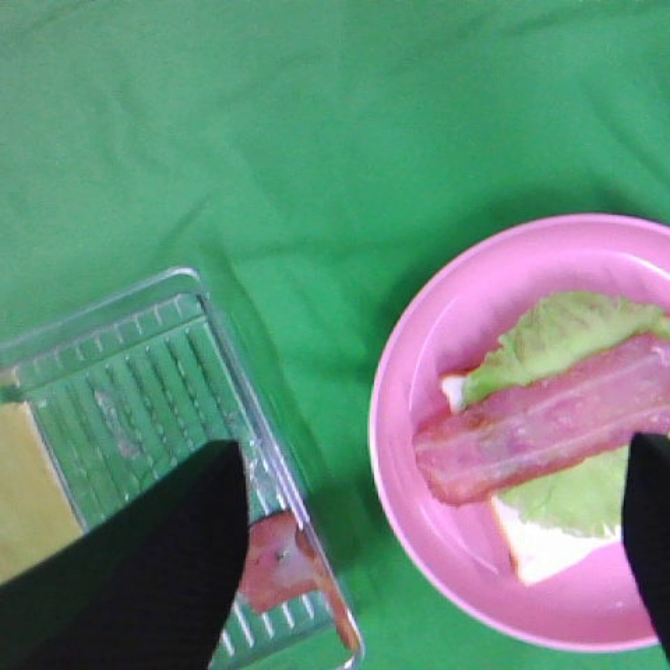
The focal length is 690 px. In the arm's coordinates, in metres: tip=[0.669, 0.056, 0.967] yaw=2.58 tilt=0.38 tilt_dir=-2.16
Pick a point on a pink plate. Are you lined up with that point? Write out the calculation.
Pink plate: pixel (638, 258)
Where the gripper would land: (417, 376)
Offset right in the image ≈ 0.110 m
Offset up in the image ≈ 0.061 m
Image right, in the arm's axes = (cos(yaw), sin(yaw)) = (cos(2.58), sin(2.58)) = (-0.846, 0.533)
Image up, in the arm's axes = (-sin(yaw), cos(yaw)) = (-0.533, -0.846)
Move = offset right · image right + offset up · image up = 0.110 · (-0.846, 0.533) + 0.061 · (-0.533, -0.846) = (-0.126, 0.007) m
Goal = tip + move = (0.669, 0.056) + (-0.126, 0.007) = (0.543, 0.063) m
Distance to move = √((-0.126)² + 0.007²) = 0.126 m
Lined up (within 0.02 m)? 0.126 ≥ 0.02, so no
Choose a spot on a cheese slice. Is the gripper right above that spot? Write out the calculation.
Cheese slice: pixel (34, 522)
Where the gripper would land: (417, 376)
Offset right in the image ≈ -0.180 m
Offset up in the image ≈ -0.069 m
Image right, in the arm's axes = (cos(yaw), sin(yaw)) = (cos(2.58), sin(2.58)) = (-0.846, 0.533)
Image up, in the arm's axes = (-sin(yaw), cos(yaw)) = (-0.533, -0.846)
Move = offset right · image right + offset up · image up = -0.180 · (-0.846, 0.533) + (-0.069) · (-0.533, -0.846) = (0.189, -0.038) m
Goal = tip + move = (0.669, 0.056) + (0.189, -0.038) = (0.858, 0.018) m
Distance to move = √(0.189² + (-0.038)²) = 0.193 m
Lined up (within 0.02 m)? 0.193 ≥ 0.02, so no
